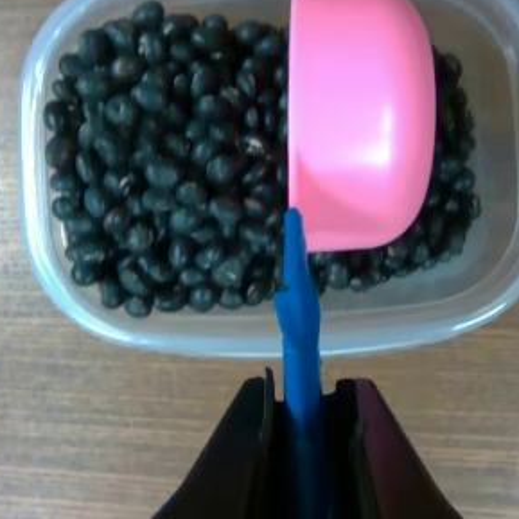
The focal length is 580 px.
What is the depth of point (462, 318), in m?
0.173
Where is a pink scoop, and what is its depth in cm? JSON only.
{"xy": [361, 70], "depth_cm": 13.6}
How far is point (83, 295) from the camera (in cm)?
17.5
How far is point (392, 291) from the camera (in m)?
0.206
